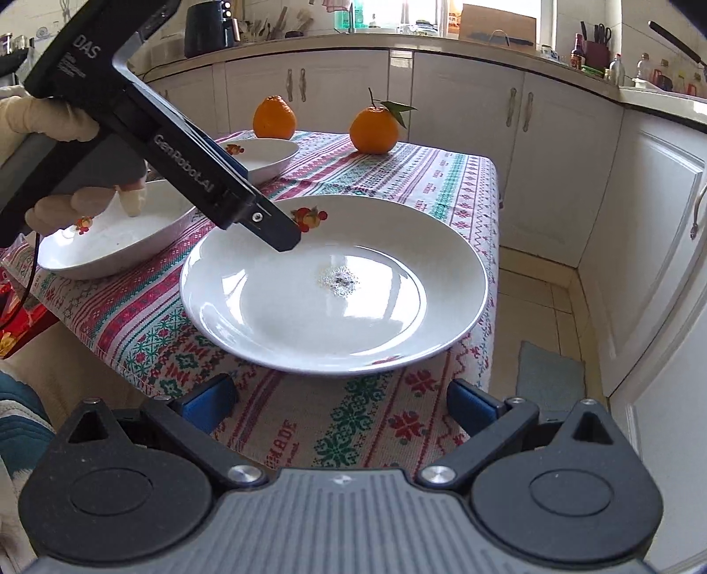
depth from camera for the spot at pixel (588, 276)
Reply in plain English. Measured from the camera, the spot at pixel (588, 276) is 37 in away.
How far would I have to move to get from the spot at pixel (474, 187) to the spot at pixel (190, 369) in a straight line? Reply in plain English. The vector from the spot at pixel (474, 187) to the spot at pixel (190, 369) has a length of 16 in.
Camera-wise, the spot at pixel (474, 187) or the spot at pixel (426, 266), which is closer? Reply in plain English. Weighing the spot at pixel (474, 187) against the spot at pixel (426, 266) for camera distance, the nearer is the spot at pixel (426, 266).
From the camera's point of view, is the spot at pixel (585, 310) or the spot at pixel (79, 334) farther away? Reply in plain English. In terms of distance to the camera, between the spot at pixel (79, 334) and the spot at pixel (585, 310) the larger belongs to the spot at pixel (585, 310).
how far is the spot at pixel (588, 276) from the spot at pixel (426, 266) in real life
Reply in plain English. The spot at pixel (426, 266) and the spot at pixel (588, 276) are 43 in apart.
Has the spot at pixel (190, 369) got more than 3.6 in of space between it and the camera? yes
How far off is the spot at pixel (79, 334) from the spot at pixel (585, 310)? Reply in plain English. The Euclidean distance from the spot at pixel (585, 310) to the spot at pixel (79, 334) measures 50 in.
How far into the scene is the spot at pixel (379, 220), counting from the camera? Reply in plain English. The spot at pixel (379, 220) has a depth from the camera of 10 in.
